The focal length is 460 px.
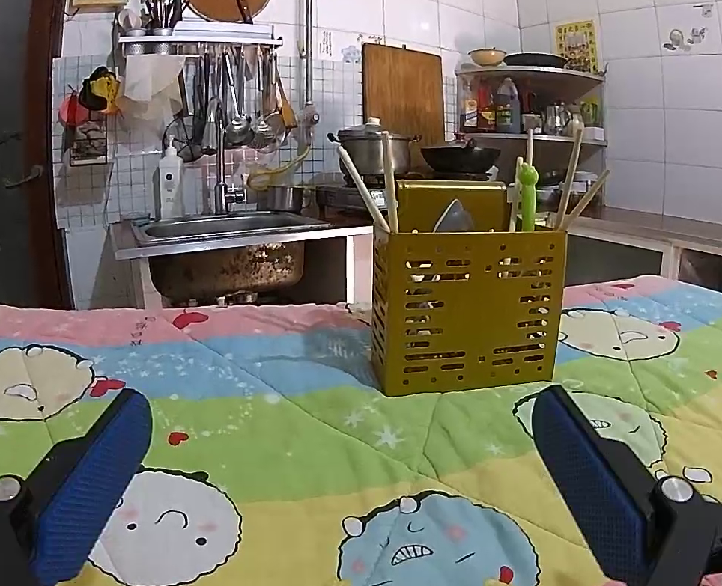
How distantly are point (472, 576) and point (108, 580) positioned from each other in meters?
0.17

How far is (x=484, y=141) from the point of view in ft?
6.83

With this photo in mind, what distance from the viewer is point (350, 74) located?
173.8 centimetres

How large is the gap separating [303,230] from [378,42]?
1104 mm

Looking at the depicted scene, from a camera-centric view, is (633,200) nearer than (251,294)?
No

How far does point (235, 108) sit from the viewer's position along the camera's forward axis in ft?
4.78

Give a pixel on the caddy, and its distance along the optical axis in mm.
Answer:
(467, 306), 349 mm

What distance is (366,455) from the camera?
27.9cm

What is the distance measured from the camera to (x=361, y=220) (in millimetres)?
1337

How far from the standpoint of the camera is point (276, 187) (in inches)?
63.95

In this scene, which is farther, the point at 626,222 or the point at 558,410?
the point at 626,222

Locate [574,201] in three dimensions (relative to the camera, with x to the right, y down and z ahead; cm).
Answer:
(94.1, -38.8, 185.9)

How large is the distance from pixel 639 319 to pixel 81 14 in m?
1.74

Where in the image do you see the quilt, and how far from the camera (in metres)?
(264, 438), 0.291 metres

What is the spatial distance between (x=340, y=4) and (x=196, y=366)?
176.8 centimetres

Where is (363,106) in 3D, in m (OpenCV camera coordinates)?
(0.016, -0.767, 1.805)

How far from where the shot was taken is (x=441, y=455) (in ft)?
0.90

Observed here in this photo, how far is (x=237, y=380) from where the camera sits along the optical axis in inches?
14.31

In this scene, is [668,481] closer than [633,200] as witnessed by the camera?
Yes
